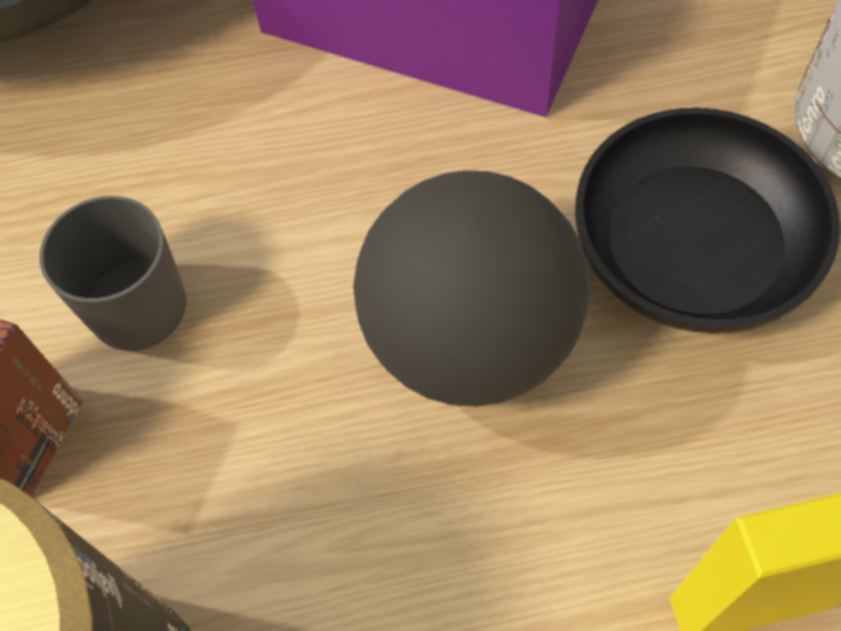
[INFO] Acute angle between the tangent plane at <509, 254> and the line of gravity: 67°
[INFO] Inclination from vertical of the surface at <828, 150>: 0°
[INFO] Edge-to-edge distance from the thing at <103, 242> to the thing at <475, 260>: 2 inches
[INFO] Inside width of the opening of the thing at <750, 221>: 3 inches
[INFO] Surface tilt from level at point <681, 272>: 0°
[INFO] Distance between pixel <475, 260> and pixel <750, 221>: 5 inches
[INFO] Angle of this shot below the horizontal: 63°
